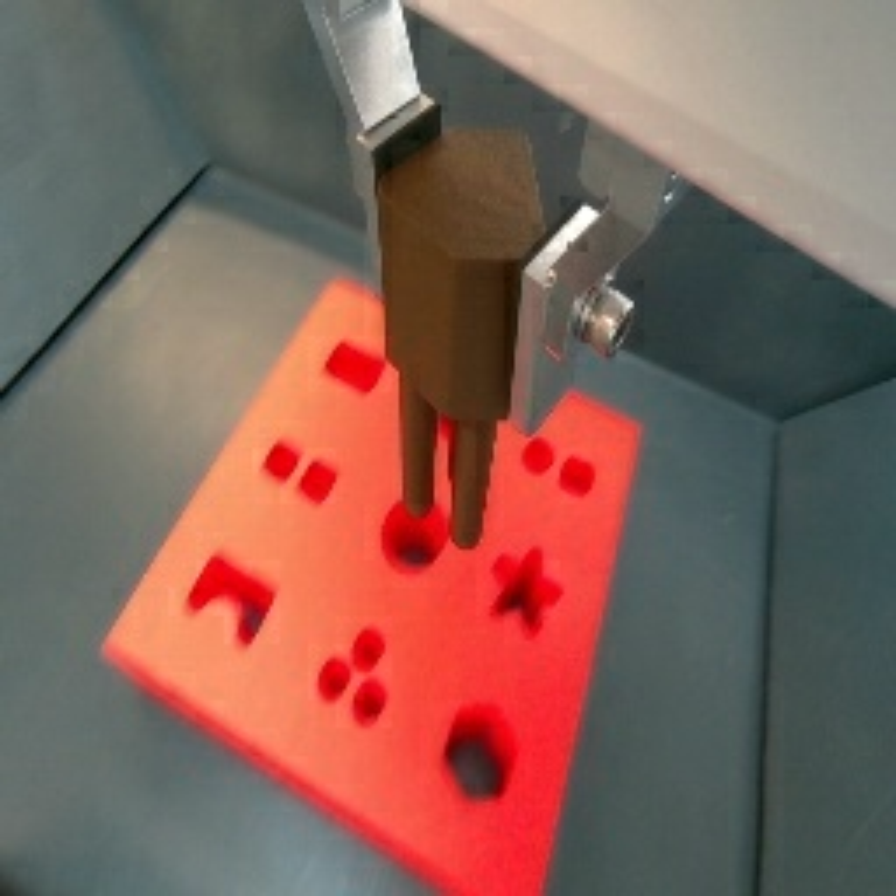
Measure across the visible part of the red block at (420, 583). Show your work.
Physical span ≈ 22.5 cm
Edge pixels: (219, 461), (586, 685)
Span in pixels = √((586 - 219)² + (685 - 461)²) = 430 px
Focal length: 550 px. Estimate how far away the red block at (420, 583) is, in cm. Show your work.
Distance = focal length · physical span / span in pixels = 550 · 22.5 / 430 = 28.8 cm
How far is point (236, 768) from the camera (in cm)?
29.4
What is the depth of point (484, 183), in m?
0.129
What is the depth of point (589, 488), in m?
0.339
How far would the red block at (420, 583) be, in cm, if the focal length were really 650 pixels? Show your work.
Distance = focal length · physical span / span in pixels = 650 · 22.5 / 430 = 34.0 cm
